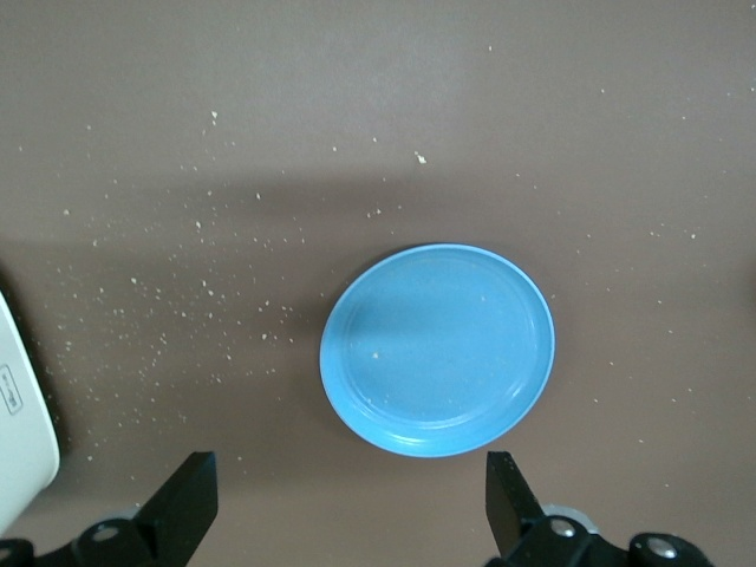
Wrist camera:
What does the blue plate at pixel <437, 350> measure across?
19.8 centimeters
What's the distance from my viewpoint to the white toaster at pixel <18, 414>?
34.0 centimeters
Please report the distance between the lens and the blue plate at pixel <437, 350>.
40.0 centimeters
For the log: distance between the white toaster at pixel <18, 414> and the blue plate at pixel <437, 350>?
32.9 centimeters
